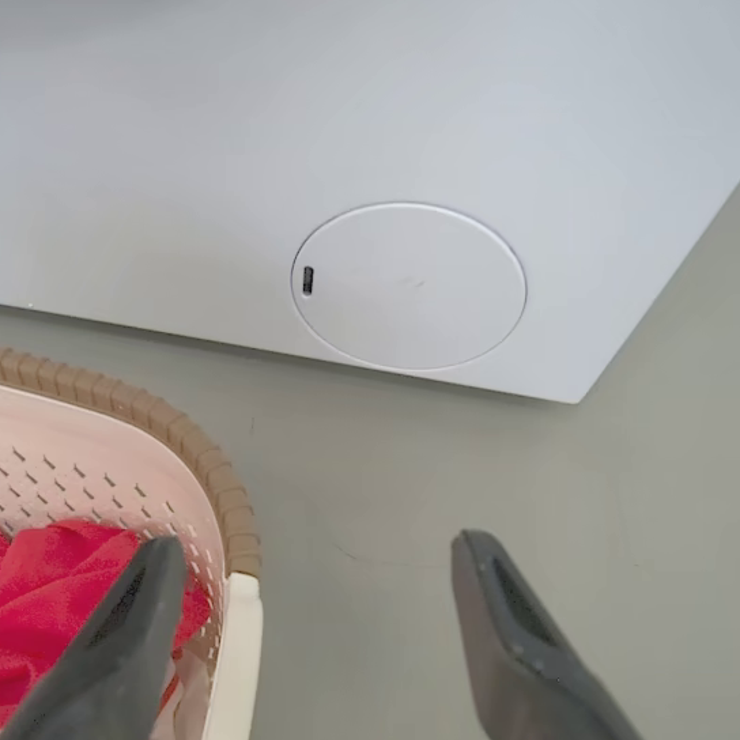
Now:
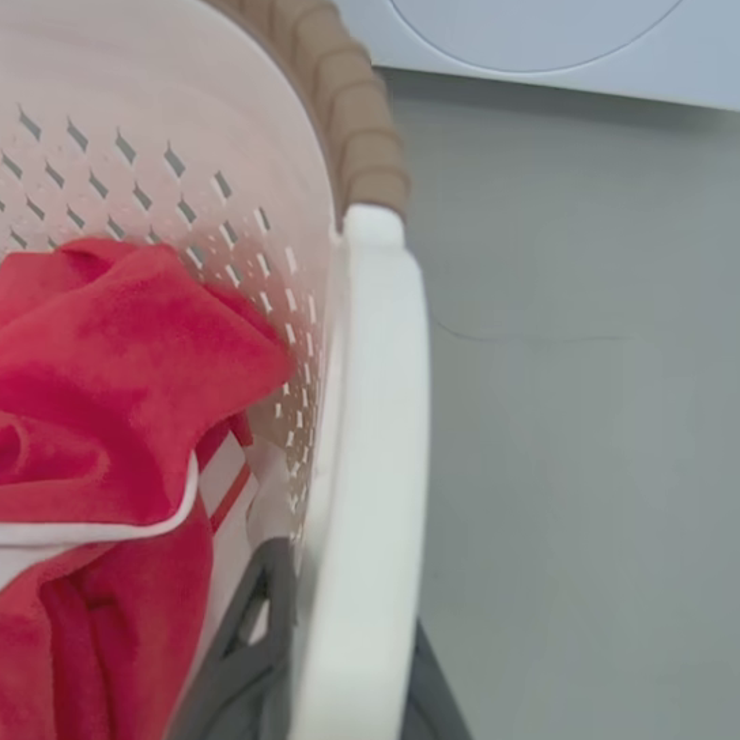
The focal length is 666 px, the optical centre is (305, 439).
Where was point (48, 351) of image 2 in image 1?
[54, 612]
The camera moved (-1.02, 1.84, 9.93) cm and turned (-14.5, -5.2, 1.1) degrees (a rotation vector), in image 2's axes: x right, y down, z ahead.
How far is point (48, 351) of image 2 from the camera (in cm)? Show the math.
Same point in image 1: (54, 612)
Lens distortion: small
Corrected for the turn = (54, 612) rotated by (14.5, 5.2, -1.1) degrees = (130, 441)
Shift in y = 441 - 351 = 90 px
Pixels from centre = 441 - 439 = 2 px
Depth = (focal length · move down - pixels from centre · move ahead) / shift = (666 · 1.84 - 2 · 9.93) / 90 = (1225.44 - 19.86) / 90 = 1205.58 / 90 = 13.4 cm
